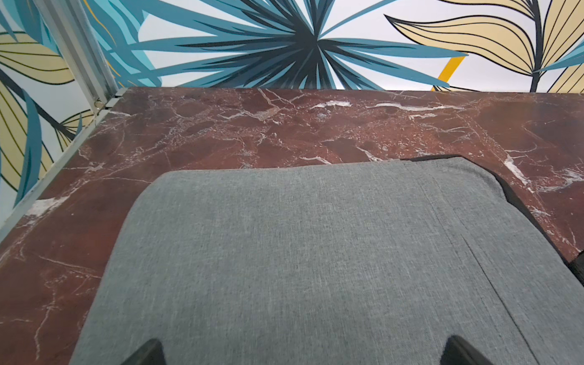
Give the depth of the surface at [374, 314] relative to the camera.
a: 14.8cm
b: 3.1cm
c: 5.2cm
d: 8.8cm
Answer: a
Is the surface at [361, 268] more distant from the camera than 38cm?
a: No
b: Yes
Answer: a
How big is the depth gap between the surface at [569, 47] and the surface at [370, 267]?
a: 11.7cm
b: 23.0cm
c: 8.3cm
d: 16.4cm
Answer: b
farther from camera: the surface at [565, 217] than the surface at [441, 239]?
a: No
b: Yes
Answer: b
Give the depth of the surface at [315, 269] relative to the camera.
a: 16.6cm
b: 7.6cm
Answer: a
